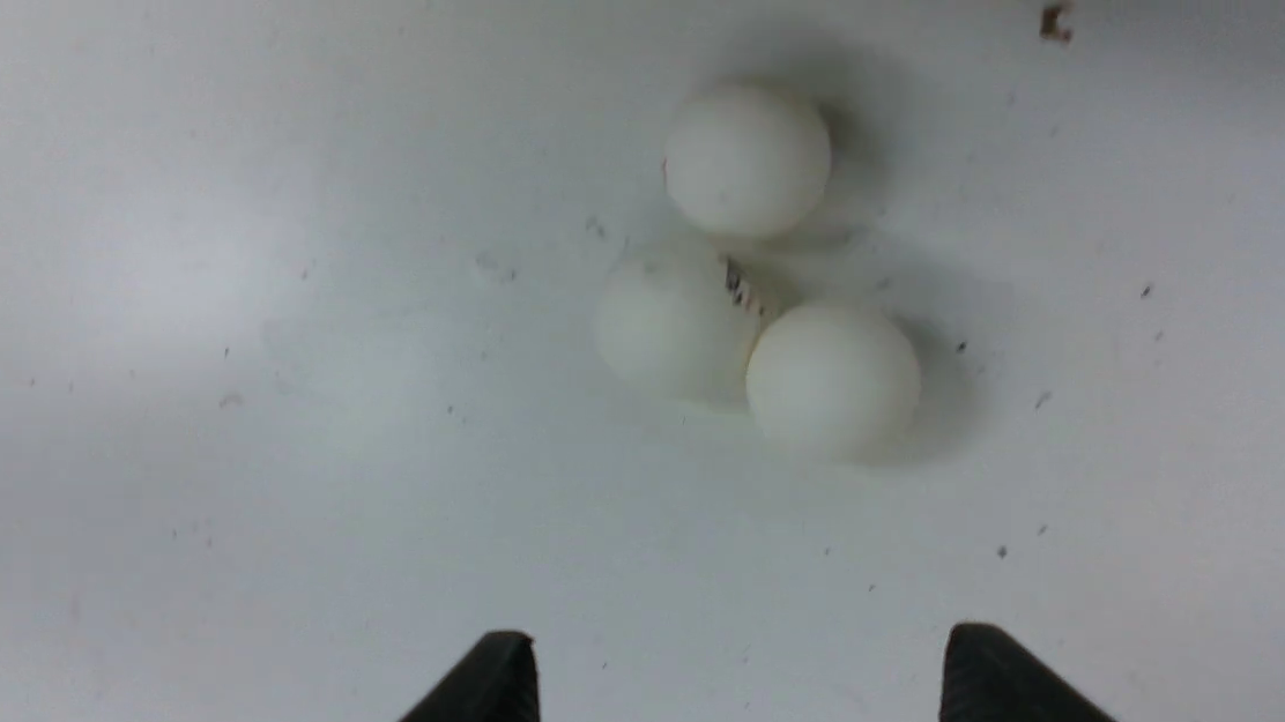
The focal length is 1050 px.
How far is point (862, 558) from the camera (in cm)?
26.4
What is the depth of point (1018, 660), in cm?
10.3
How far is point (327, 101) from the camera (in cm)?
28.2
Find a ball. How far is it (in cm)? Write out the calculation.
Pixel: (748, 151)
Opposite edges: (665, 161), (830, 161)
Size in pixels = 830 - 665 = 165 px
Real size: about 3.8 cm
Distance = focal length * real size / size in pixels = 1050 * 3.8 / 165 = 24.2 cm
